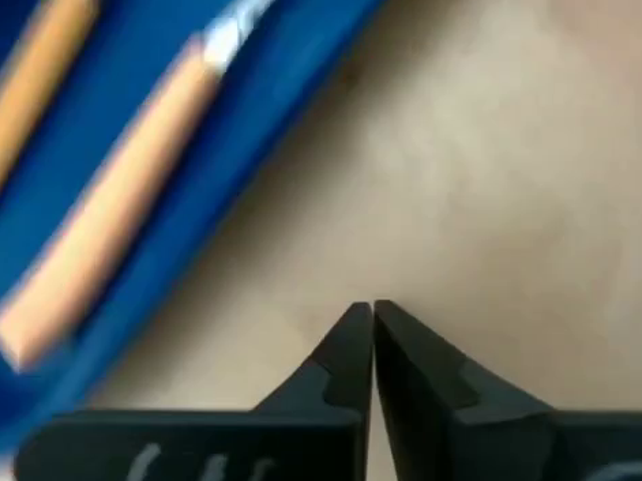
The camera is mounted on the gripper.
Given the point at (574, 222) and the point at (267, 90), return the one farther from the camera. point at (267, 90)
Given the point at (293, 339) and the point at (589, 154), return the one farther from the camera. point at (293, 339)
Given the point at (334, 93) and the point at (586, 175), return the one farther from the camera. point at (334, 93)
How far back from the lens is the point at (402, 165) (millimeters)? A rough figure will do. 104
